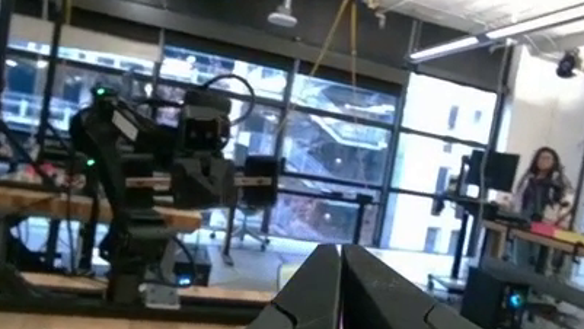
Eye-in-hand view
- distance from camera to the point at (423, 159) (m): 4.8
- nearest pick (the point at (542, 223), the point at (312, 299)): point at (312, 299)
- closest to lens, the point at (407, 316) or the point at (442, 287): point at (407, 316)
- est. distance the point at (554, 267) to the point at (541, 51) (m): 2.1
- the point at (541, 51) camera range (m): 4.4
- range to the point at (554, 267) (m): 3.5
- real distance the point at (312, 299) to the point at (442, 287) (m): 4.1
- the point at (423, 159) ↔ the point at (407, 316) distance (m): 4.9
